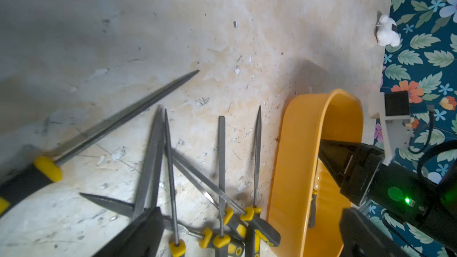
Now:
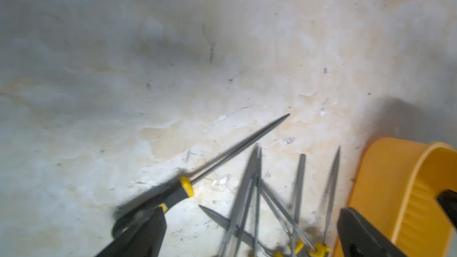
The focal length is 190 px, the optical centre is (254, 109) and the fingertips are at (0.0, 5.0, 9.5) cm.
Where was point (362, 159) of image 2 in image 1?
[282, 118]
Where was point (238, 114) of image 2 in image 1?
[126, 68]
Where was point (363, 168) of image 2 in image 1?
[284, 127]
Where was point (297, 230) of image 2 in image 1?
[224, 198]
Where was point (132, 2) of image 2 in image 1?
out of view
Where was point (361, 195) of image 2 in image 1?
[284, 152]
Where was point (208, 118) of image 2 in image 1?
[77, 72]
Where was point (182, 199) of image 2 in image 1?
[39, 187]
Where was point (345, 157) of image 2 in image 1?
[266, 117]
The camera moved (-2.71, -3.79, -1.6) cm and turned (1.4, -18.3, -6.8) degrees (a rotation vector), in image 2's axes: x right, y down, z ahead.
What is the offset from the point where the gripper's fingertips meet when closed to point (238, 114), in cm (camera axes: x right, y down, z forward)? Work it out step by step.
Match in image 1: (126, 68)
Lens distortion: small
Corrected for the turn = (126, 68) rotated by (-1.4, 18.3, 6.8) degrees = (205, 69)
Parallax in y = 69 - 114 = -45 px
Pixels from centre = 69 - 109 = -40 px
Depth = (focal length · move down - pixels from centre · move ahead) / parallax = (190 · (-3.79) - (-40) · (-1.6)) / (-45) = (-720.1 - 64) / (-45) = -784.1 / (-45) = 17.4 cm
Right of the camera = (x - centre x) · depth / focal length = (238 - 254) · 17.4 / 190 = -1.5 cm
Down from the camera = (y - centre y) · depth / focal length = (114 - 109) · 17.4 / 190 = 0.5 cm
Offset = (right, down, depth) - fingertips = (-1.5, 0.5, 17.4) - (0.0, 5.0, 9.5) = (-1.5, -4.5, 7.9) cm
Would closing now pinch that exact spot? no
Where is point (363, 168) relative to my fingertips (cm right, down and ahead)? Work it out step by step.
Match in image 1: (284, 127)
Lens distortion: small, but non-square pixels can throw off triangulation
Depth by eye ≈ 25.9 cm
Right of the camera ≈ 14.8 cm
Down from the camera ≈ 7.6 cm
Offset = (right, down, depth) - fingertips = (14.8, 7.6, 25.9) - (0.0, 5.0, 9.5) = (14.8, 2.6, 16.4) cm
Would closing now pinch that exact spot? no
